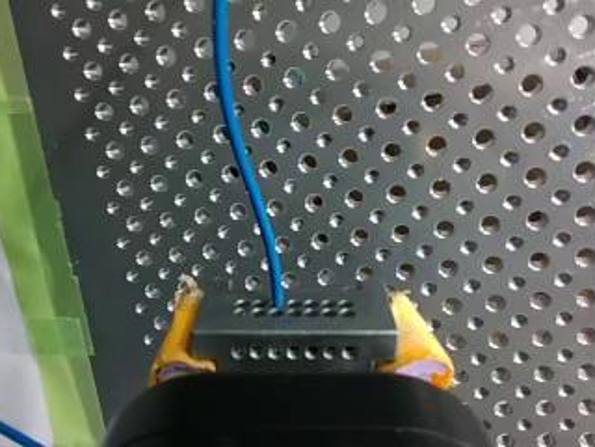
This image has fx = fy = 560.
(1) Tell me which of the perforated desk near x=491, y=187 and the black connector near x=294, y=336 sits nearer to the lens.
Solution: The black connector is closer.
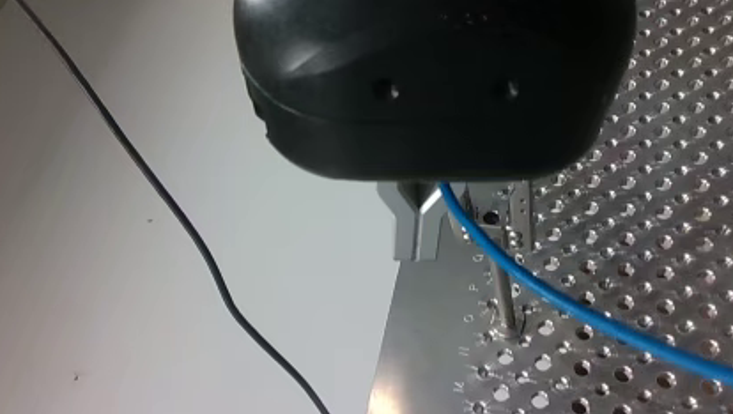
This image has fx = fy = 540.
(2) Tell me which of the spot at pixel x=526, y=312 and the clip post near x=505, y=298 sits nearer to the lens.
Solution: The clip post near x=505, y=298 is closer.
